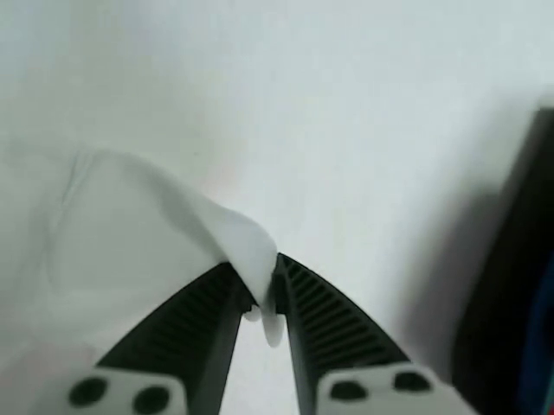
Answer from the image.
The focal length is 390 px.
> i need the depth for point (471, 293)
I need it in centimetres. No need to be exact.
Maybe 19 cm.
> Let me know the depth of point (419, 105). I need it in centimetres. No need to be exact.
It's about 18 cm away.
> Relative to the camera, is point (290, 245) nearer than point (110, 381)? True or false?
false
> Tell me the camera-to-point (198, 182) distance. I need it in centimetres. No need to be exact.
Maybe 18 cm.
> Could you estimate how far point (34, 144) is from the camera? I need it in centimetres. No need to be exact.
I'd estimate 18 cm.
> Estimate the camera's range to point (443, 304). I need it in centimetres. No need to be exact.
The camera is 19 cm from point (443, 304).
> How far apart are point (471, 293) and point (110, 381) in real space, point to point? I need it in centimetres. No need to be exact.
~17 cm
